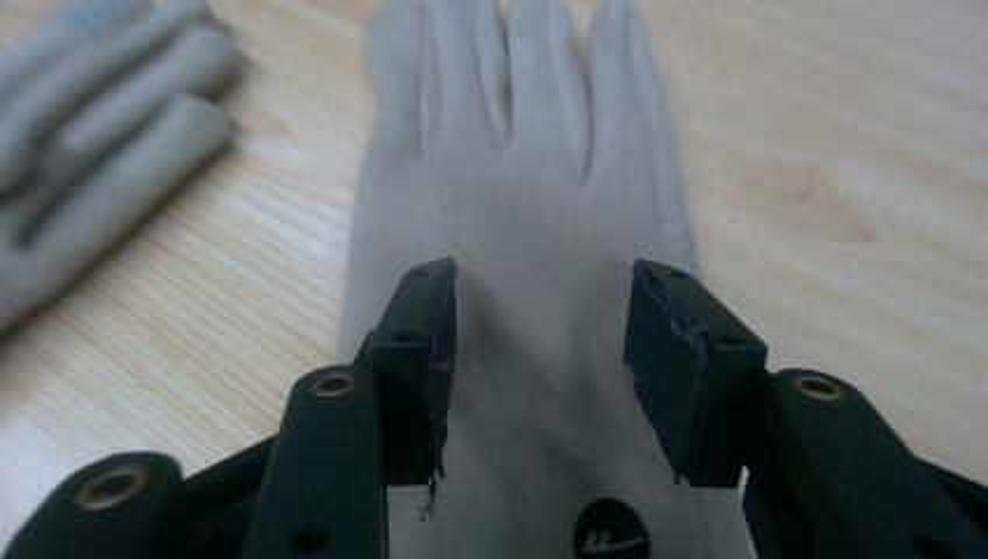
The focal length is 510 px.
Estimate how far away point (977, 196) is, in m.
0.153
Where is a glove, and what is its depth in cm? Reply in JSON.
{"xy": [523, 182], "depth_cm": 13.2}
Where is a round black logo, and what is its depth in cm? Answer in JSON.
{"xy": [609, 536], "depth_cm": 8.9}
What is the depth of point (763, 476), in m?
0.066
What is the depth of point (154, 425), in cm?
11.2
